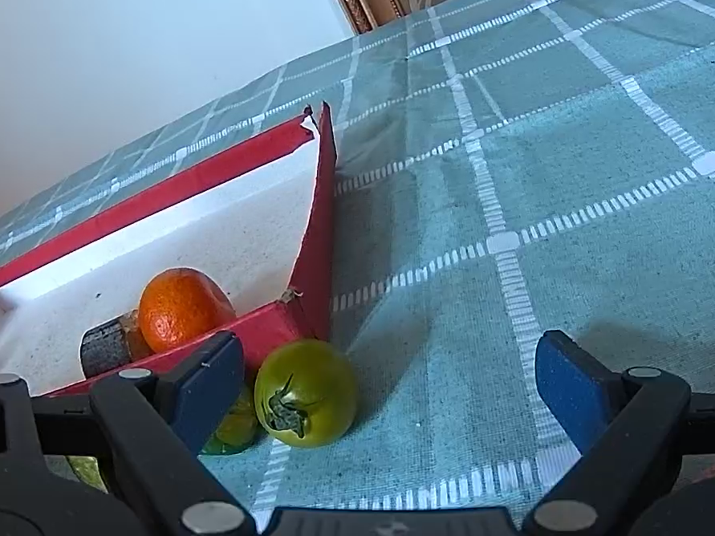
> On which side should I place a label so it sits over the green checked cloth near <688, 160>, left or right?
right
> If you counted objects on each side of the photo's vertical midline, which side's count, right or left, would include the green checked cloth near <688, 160>?
right
